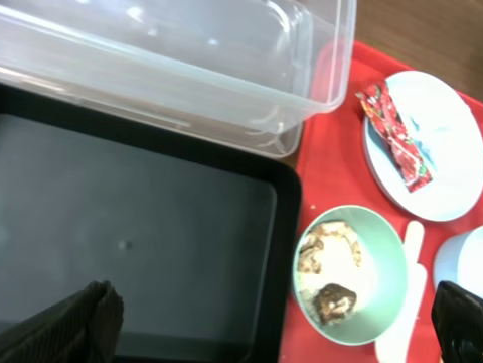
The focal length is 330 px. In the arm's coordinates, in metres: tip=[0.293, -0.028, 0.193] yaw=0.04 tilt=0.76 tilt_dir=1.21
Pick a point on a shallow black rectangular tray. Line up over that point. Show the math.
Shallow black rectangular tray: pixel (101, 198)
Going straight down, the gripper lands at: (193, 271)
Error right in the picture: about -0.079 m
Error up in the picture: about 0.057 m
Picture right, in the arm's axes = (cos(yaw), sin(yaw)) = (cos(0.04), sin(0.04)) = (0.999, 0.040)
Picture up, in the arm's axes = (-sin(yaw), cos(yaw)) = (-0.040, 0.999)
Move = error right * picture right + error up * picture up = -0.079 * (0.999, 0.040) + 0.057 * (-0.040, 0.999) = (-0.081, 0.054) m
Goal = tip + move = (0.293, -0.028) + (-0.081, 0.054) = (0.212, 0.026) m
Length of the move = sqrt((-0.081)^2 + 0.054^2) = 0.097 m
Lined up to begin with (within 0.02 m)? 0.097 >= 0.02, so no
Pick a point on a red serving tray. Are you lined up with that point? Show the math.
Red serving tray: pixel (338, 182)
Going straight down, the gripper lands at: (193, 271)
Error right in the picture: about 0.146 m
Error up in the picture: about 0.092 m
Picture right, in the arm's axes = (cos(yaw), sin(yaw)) = (cos(0.04), sin(0.04)) = (0.999, 0.040)
Picture up, in the arm's axes = (-sin(yaw), cos(yaw)) = (-0.040, 0.999)
Move = error right * picture right + error up * picture up = 0.146 * (0.999, 0.040) + 0.092 * (-0.040, 0.999) = (0.142, 0.098) m
Goal = tip + move = (0.293, -0.028) + (0.142, 0.098) = (0.435, 0.070) m
Length of the move = sqrt(0.142^2 + 0.098^2) = 0.173 m
Lined up (within 0.02 m)? 0.173 >= 0.02, so no
